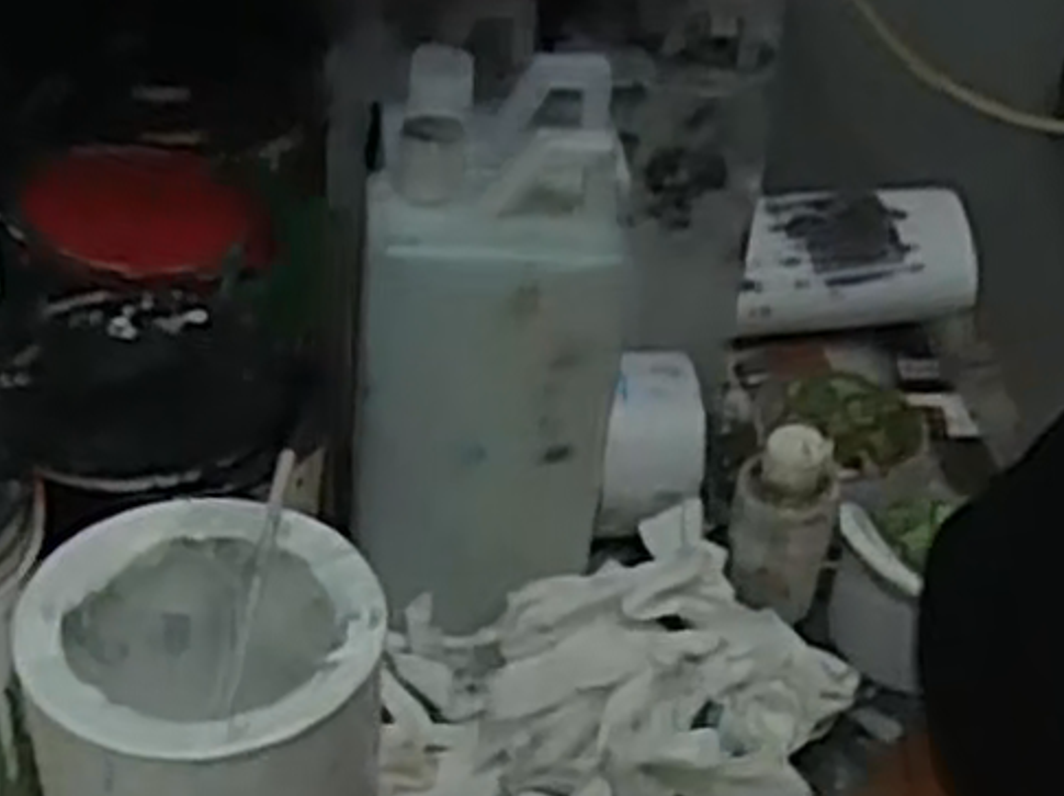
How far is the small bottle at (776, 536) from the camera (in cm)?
70.5
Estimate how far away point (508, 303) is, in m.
0.61
